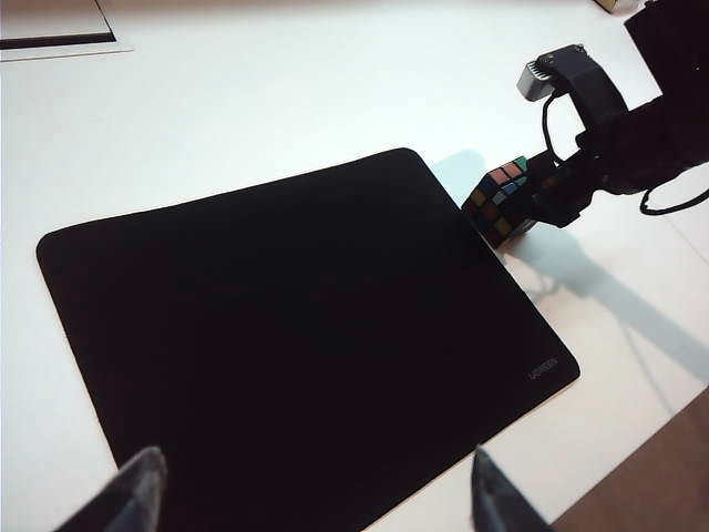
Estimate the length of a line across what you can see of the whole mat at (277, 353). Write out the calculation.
True span ≈ 36.3 cm
Edges: (100, 422), (503, 266)
Apparent span = √((503 − 100)² + (422 − 266)²) = 432 px
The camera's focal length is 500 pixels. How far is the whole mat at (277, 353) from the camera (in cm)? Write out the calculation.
Distance = focal length × true span ÷ apparent span = 500 × 36.3 ÷ 432 = 42.0 cm
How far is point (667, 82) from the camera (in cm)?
33.2
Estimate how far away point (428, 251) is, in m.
0.476
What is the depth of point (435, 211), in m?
0.508
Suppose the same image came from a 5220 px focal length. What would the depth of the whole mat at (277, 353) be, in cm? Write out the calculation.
Distance = focal length × true span ÷ apparent span = 5220 × 36.3 ÷ 432 = 438.6 cm
